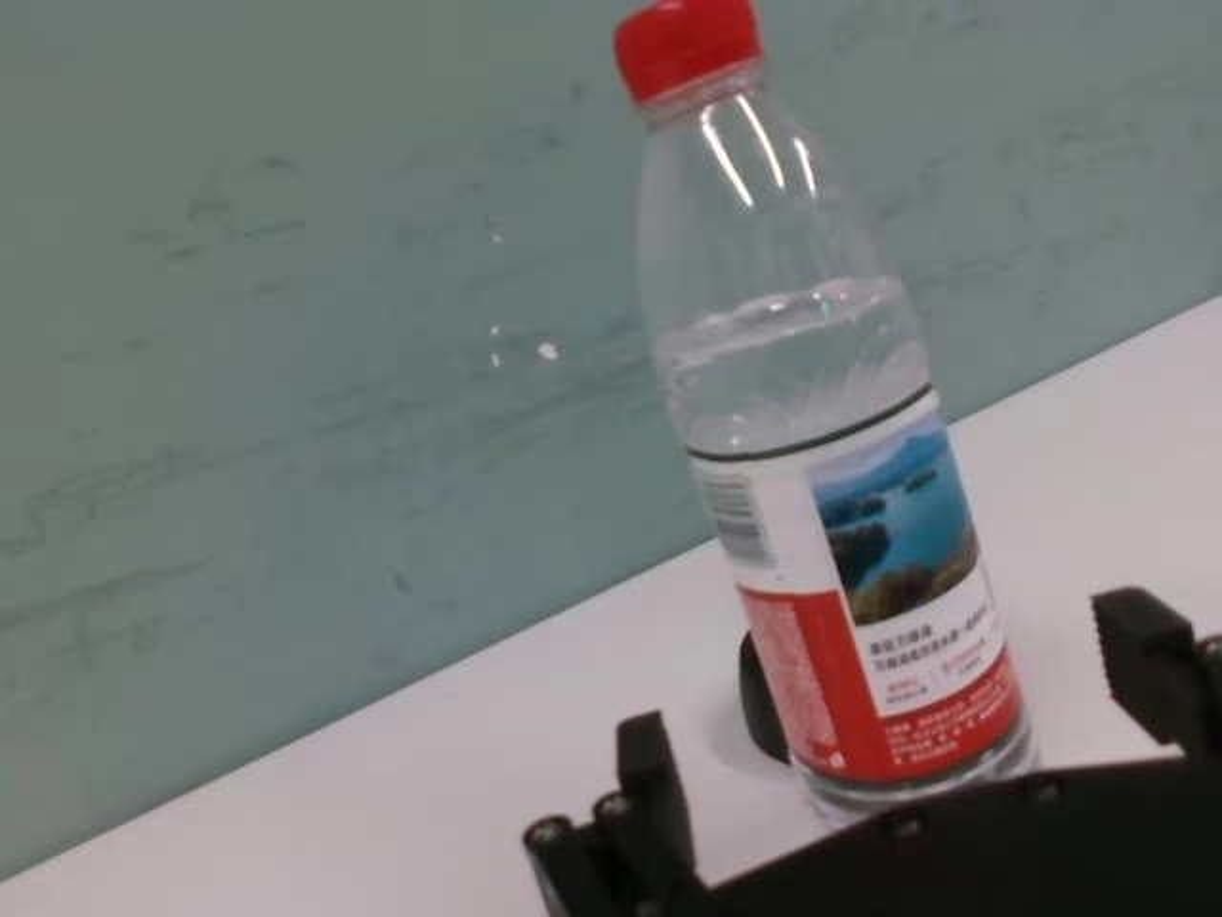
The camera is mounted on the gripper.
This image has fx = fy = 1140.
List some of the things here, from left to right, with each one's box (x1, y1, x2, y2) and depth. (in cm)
clear plastic water bottle: [615, 0, 1035, 821], 25.4 cm
black round object: [739, 634, 789, 762], 38.0 cm

